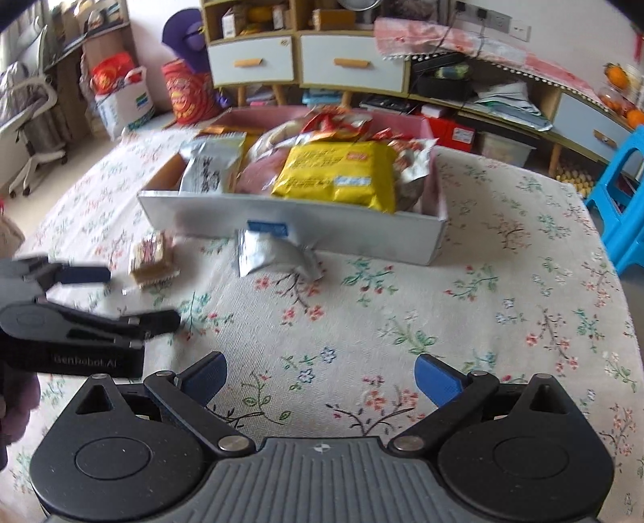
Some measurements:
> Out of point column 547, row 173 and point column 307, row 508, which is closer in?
Point column 307, row 508.
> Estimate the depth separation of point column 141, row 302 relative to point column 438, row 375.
4.0 in.
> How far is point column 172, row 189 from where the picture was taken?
10.1 in.
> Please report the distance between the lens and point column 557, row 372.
6.3 in.
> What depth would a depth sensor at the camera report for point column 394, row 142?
8.7 in.
